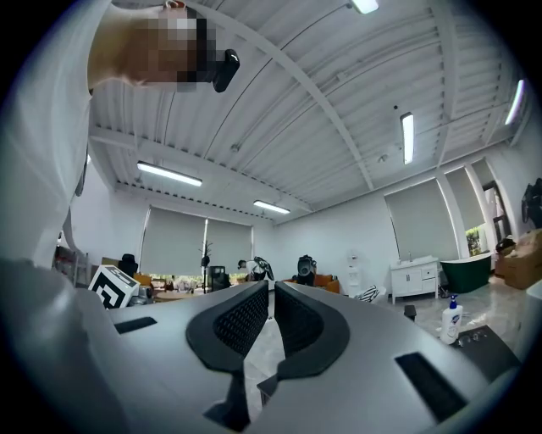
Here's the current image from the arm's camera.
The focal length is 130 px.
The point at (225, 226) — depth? 408.6 cm
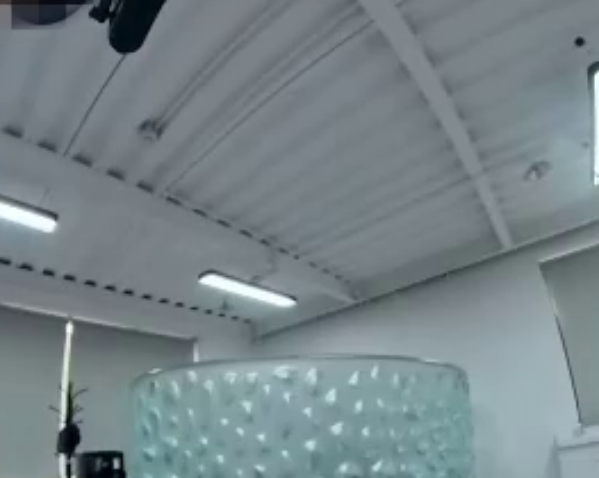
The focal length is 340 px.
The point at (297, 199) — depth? 265.5 cm
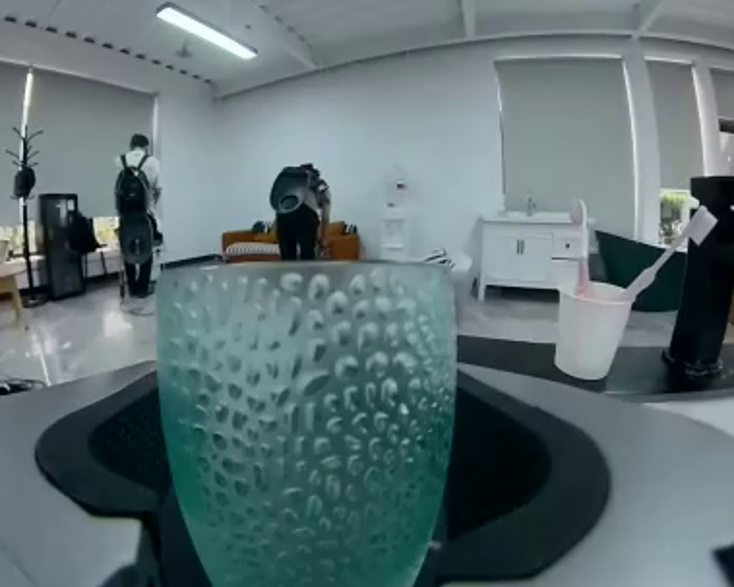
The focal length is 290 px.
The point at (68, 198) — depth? 173.3 cm
